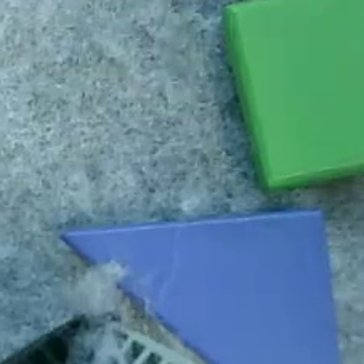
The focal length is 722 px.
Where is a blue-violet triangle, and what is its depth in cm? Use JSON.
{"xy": [252, 310], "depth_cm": 12.6}
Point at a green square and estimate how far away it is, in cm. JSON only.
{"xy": [339, 79], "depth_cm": 13.0}
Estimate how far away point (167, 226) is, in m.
0.129
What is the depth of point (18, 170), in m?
0.142
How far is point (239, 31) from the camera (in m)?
0.132
